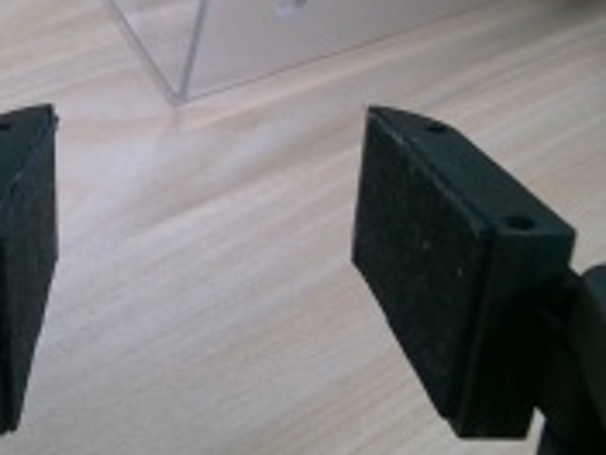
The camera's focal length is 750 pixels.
Q: How far is the surface at <593, 243> from me, looking through this camera?
A: Around 22 centimetres.
Q: How far is the surface at <246, 243> from me, looking through this camera?
A: Around 19 centimetres.
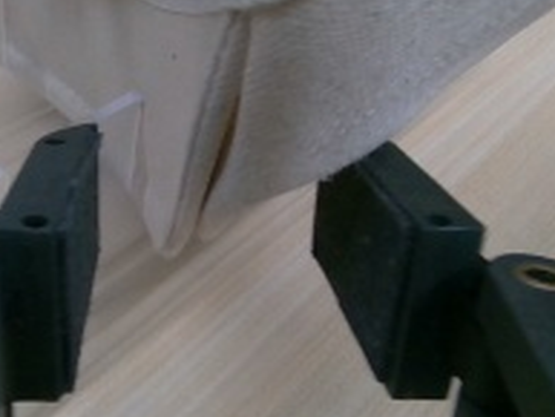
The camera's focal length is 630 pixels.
Q: How far is the surface at <438, 130> from me, looking through this camera?
A: Around 27 centimetres.
Q: How far is the surface at <107, 306> from me, looking through this camera?
A: Around 19 centimetres.
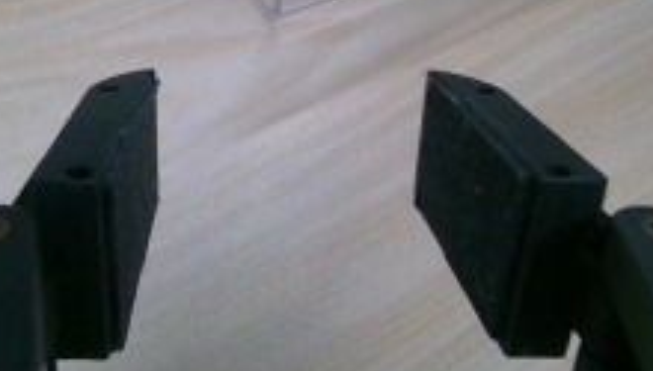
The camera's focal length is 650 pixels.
Q: How far is the surface at <173, 161> from me, looking through this camera?
A: Around 16 centimetres.
Q: How far is the surface at <372, 120> from me, looking through this camera?
A: Around 18 centimetres.
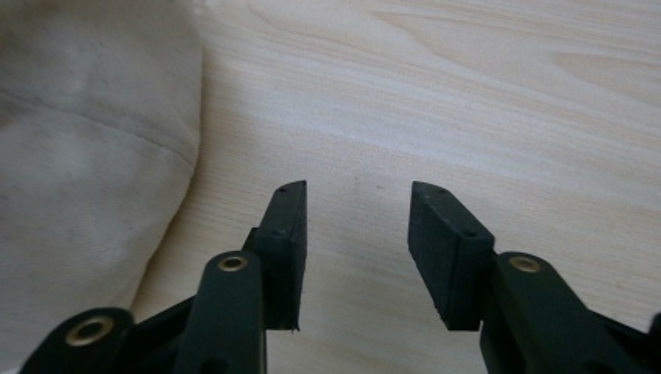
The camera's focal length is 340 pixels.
Q: How far is the surface at <117, 253> from me, looking through this camera?
A: Around 10 centimetres.
Q: How far is the surface at <378, 158> from me, looking through this camera?
A: Around 15 centimetres.
